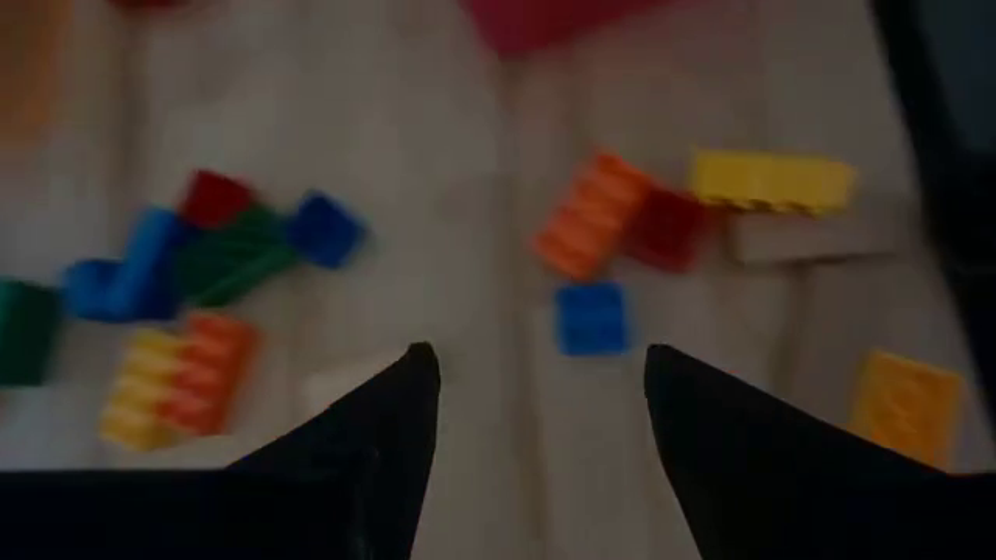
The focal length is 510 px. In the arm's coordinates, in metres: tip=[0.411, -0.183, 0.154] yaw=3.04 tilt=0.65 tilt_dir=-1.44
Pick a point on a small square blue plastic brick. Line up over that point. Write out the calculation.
Small square blue plastic brick: at (593, 327)
Going straight down, the gripper lands at: (575, 404)
Error right in the picture ≈ 0.011 m
Error up in the picture ≈ 0.034 m
Picture right, in the arm's axes = (cos(yaw), sin(yaw)) = (cos(3.04), sin(3.04)) = (-0.995, 0.101)
Picture up, in the arm's axes = (-sin(yaw), cos(yaw)) = (-0.101, -0.995)
Move = error right · picture right + error up · picture up = 0.011 · (-0.995, 0.101) + 0.034 · (-0.101, -0.995) = (-0.014, -0.033) m
Target = tip + move = (0.411, -0.183) + (-0.014, -0.033) = (0.397, -0.216) m
Length of the move = √((-0.014)² + (-0.033)²) = 0.036 m
Lined up before the move (within 0.02 m)? 0.036 ≥ 0.02, so no
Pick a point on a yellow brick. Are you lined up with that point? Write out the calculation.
Yellow brick: at (904, 419)
Going straight down, the gripper lands at: (575, 404)
Error right in the picture ≈ 0.136 m
Error up in the picture ≈ -0.008 m
Picture right, in the arm's axes = (cos(yaw), sin(yaw)) = (cos(3.04), sin(3.04)) = (-0.995, 0.101)
Picture up, in the arm's axes = (-sin(yaw), cos(yaw)) = (-0.101, -0.995)
Move = error right · picture right + error up · picture up = 0.136 · (-0.995, 0.101) + (-0.008) · (-0.101, -0.995) = (-0.135, 0.022) m
Target = tip + move = (0.411, -0.183) + (-0.135, 0.022) = (0.276, -0.161) m
Length of the move = √((-0.135)² + 0.022²) = 0.137 m
Lined up (within 0.02 m)? 0.137 ≥ 0.02, so no
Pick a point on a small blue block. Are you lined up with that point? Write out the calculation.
Small blue block: at (327, 232)
Going straight down, the gripper lands at: (575, 404)
Error right in the picture ≈ -0.129 m
Error up in the picture ≈ 0.091 m
Picture right, in the arm's axes = (cos(yaw), sin(yaw)) = (cos(3.04), sin(3.04)) = (-0.995, 0.101)
Picture up, in the arm's axes = (-sin(yaw), cos(yaw)) = (-0.101, -0.995)
Move = error right · picture right + error up · picture up = -0.129 · (-0.995, 0.101) + 0.091 · (-0.101, -0.995) = (0.119, -0.104) m
Target = tip + move = (0.411, -0.183) + (0.119, -0.104) = (0.530, -0.287) m
Length of the move = √(0.119² + (-0.104)²) = 0.158 m
Lined up (within 0.02 m)? 0.158 ≥ 0.02, so no
